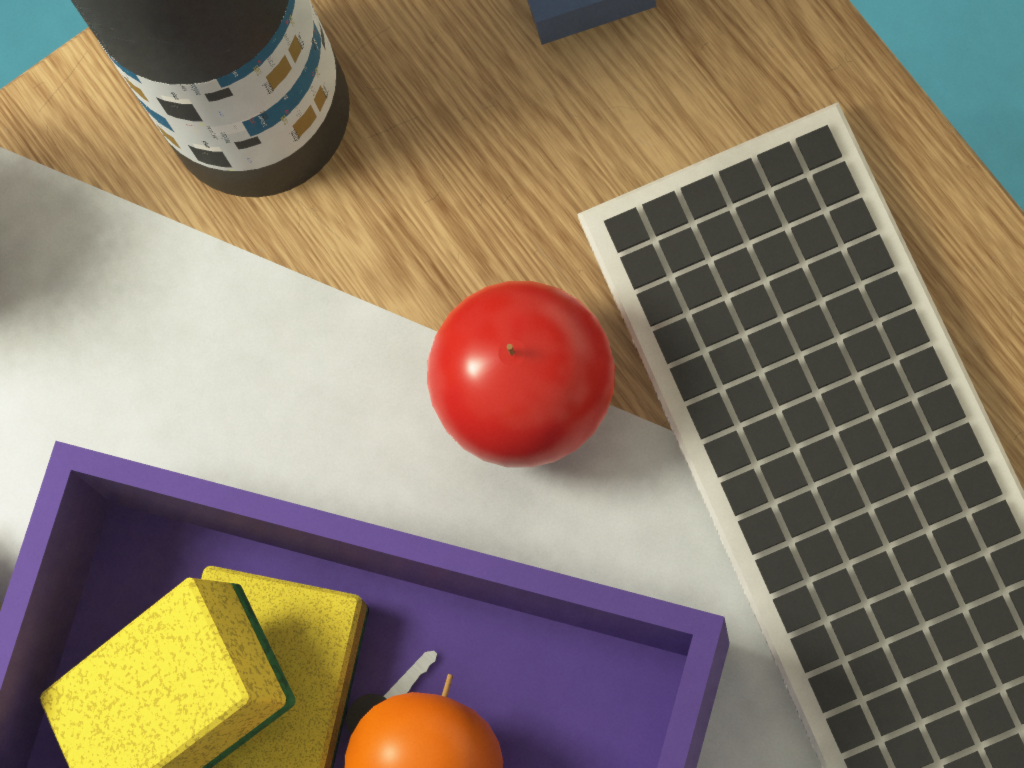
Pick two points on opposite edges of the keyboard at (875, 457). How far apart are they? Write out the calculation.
True size ≈ 13.0 cm
Edges: (716, 528), (984, 409)
Size in pixels = √((984 − 716)² + (528 − 409)²) = 293 px
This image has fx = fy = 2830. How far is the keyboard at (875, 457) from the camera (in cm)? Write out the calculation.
Distance = focal length × true size / size in pixels = 2830 × 13.0 / 293 = 125.6 cm
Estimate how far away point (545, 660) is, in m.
1.257
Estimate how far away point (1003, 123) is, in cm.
214.9
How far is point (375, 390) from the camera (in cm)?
129.8
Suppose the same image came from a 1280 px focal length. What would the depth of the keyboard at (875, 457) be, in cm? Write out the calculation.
Distance = focal length × true size / size in pixels = 1280 × 13.0 / 293 = 56.8 cm
